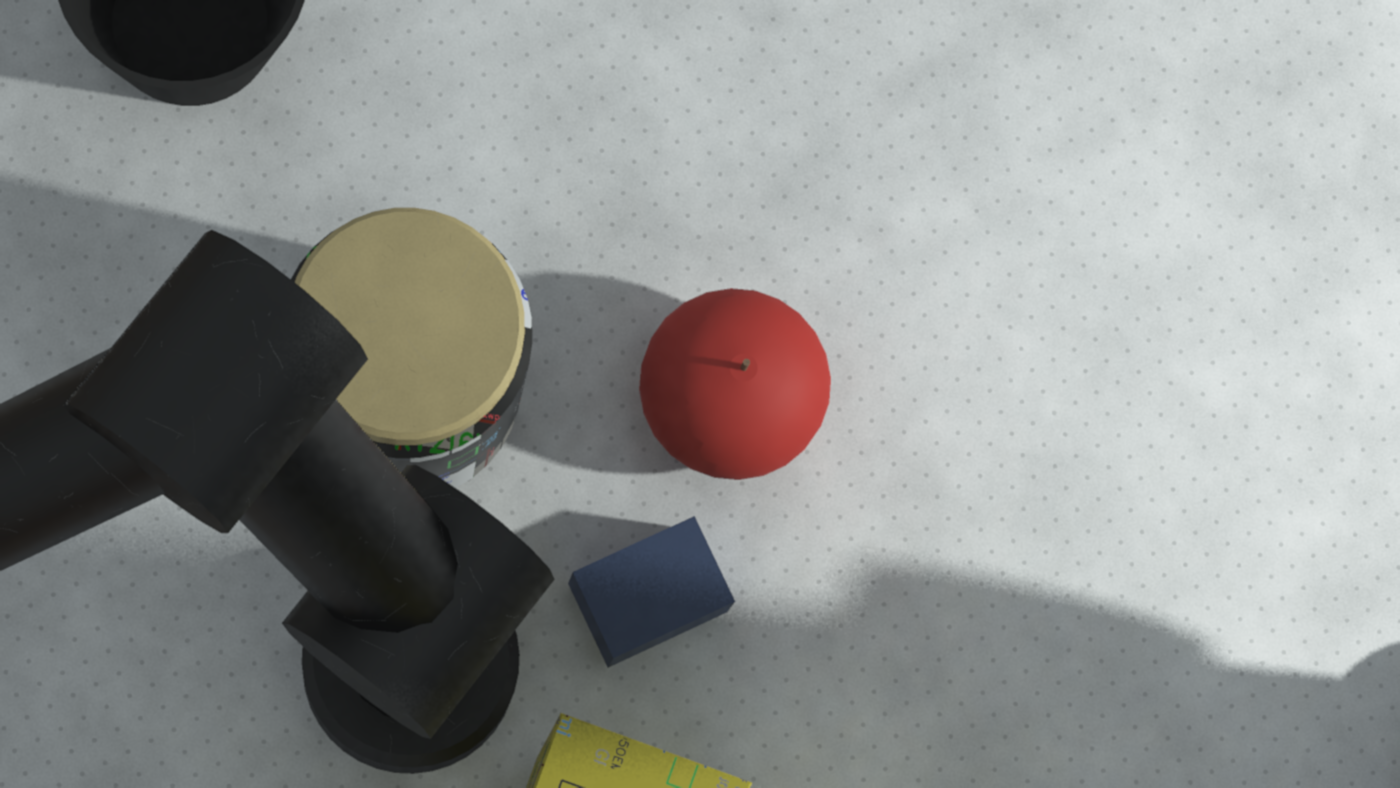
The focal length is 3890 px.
Give the depth of the jar seen at (426, 335) relative to the camera. Spell it out. One hundred thirty-one centimetres
distance from camera to the block seen at (651, 591)? Spell it out. One hundred thirty-nine centimetres
Give me the range from the camera to pixel (424, 406). Spell it out. One hundred thirty-one centimetres
